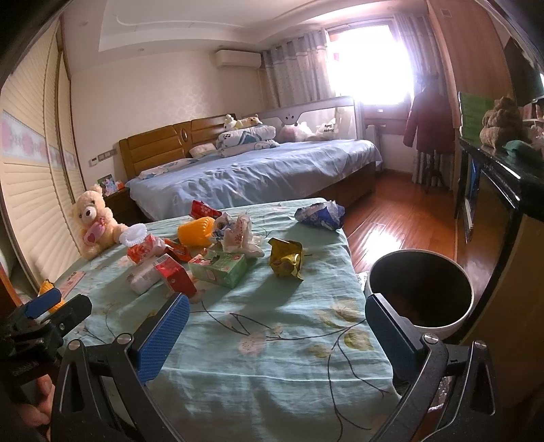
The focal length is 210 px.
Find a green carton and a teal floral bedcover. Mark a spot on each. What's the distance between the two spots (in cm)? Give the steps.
Green carton: pixel (223, 269), depth ≈ 29.0 cm
Teal floral bedcover: pixel (272, 358), depth ≈ 18.6 cm
Offset in the image plane ≈ 10.3 cm
Depth offset = 29.0 − 18.6 = 10.4 cm
Straight-line distance = √(offset in the image plane² + depth offset²) = √(10.3² + 10.4²) = 14.6 cm
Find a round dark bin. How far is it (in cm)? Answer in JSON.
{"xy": [425, 286], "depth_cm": 34.0}
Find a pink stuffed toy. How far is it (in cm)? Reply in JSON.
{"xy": [101, 231], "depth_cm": 46.1}
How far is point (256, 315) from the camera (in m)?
0.240
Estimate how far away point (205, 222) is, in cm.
40.6
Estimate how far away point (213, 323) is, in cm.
23.4
